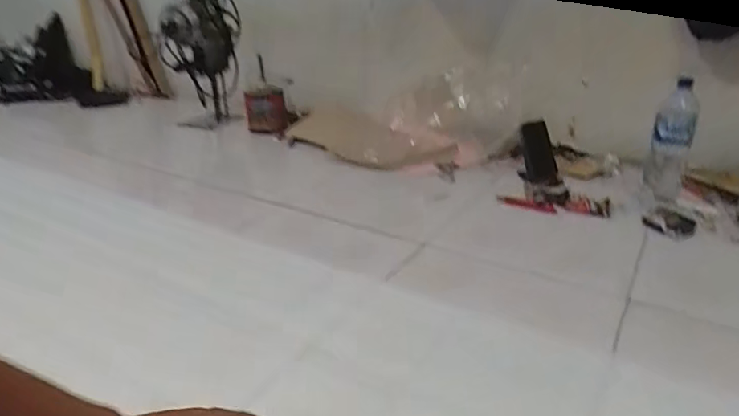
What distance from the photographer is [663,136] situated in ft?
3.79

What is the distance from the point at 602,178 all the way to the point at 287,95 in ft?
4.06

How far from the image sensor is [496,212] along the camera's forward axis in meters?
1.20

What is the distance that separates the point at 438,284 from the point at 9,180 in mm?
1192

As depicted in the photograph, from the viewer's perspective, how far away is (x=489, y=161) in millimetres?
1563

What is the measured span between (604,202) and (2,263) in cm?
141.1

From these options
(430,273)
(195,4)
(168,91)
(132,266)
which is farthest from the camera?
(168,91)

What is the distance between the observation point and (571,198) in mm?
1279

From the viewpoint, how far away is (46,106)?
2330mm

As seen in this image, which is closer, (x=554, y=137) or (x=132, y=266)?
(x=132, y=266)

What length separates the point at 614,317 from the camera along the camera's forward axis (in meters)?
0.84

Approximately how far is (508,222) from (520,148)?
0.46 metres

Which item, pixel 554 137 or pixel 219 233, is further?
pixel 554 137

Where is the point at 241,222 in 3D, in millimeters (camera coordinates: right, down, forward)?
(-319, 37, 1258)

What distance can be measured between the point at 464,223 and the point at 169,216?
0.71 m

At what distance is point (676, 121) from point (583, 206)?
27.0 cm

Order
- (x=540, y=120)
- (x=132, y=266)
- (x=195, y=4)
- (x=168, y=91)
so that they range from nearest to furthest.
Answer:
(x=132, y=266) → (x=540, y=120) → (x=195, y=4) → (x=168, y=91)

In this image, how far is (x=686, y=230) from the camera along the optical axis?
1124mm

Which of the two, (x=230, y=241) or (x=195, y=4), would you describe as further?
(x=195, y=4)

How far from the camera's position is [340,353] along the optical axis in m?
0.90

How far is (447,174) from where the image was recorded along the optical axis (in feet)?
4.75

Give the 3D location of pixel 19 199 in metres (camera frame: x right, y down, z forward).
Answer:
(-0.865, -0.021, 1.251)

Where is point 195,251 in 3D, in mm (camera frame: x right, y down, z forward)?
(-382, 96, 1110)
